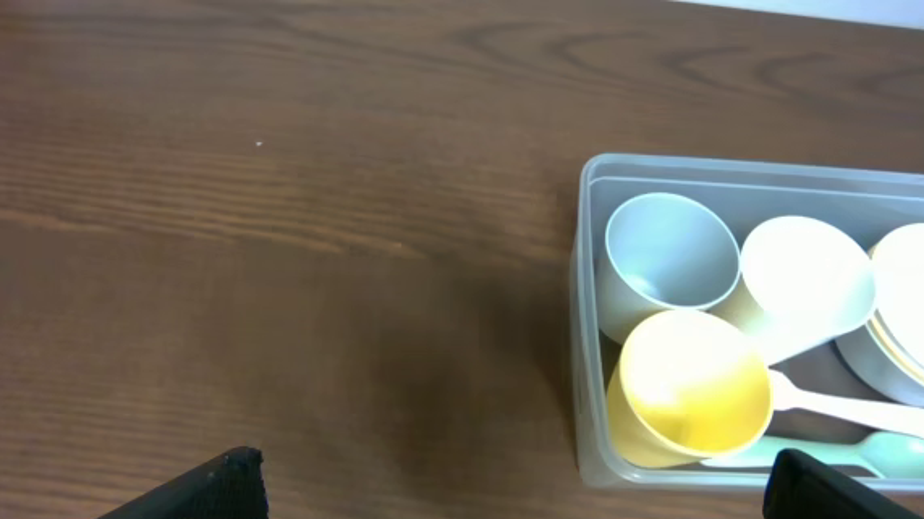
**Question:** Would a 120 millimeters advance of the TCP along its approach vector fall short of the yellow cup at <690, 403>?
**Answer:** Yes

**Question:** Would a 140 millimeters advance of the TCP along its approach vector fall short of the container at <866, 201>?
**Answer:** Yes

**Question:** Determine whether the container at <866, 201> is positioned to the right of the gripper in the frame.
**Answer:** Yes

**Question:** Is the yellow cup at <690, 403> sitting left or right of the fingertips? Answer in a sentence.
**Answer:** To bring the tool in line with the yellow cup at <690, 403>, nudge it right.

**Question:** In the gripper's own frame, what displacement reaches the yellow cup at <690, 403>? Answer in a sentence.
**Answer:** It's 108 millimeters to the right, 123 millimeters down and 179 millimeters forward in the gripper's frame.

